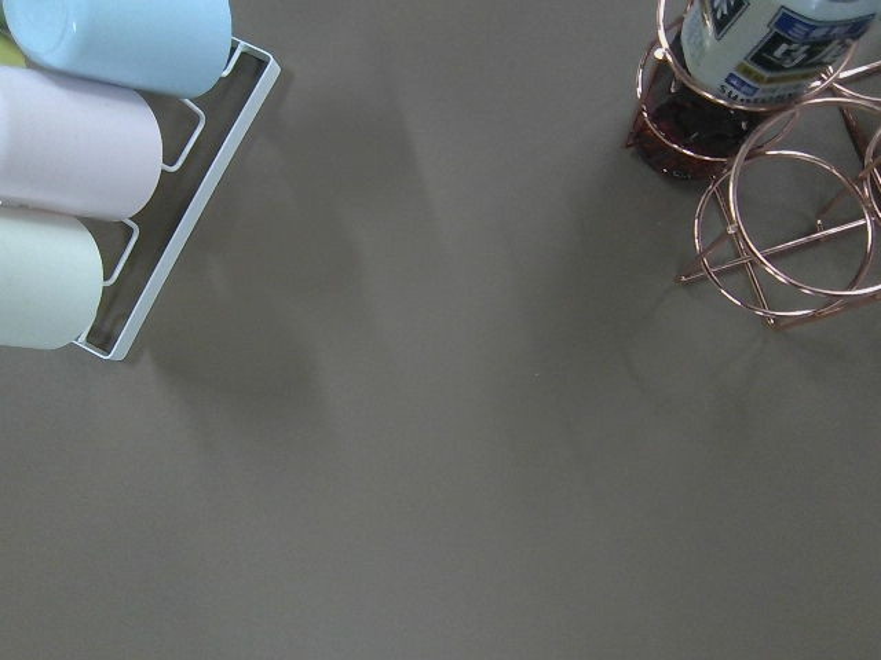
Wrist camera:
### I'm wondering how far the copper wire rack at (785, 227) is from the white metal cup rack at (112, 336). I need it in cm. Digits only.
43.3

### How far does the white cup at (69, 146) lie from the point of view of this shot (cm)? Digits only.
30.9

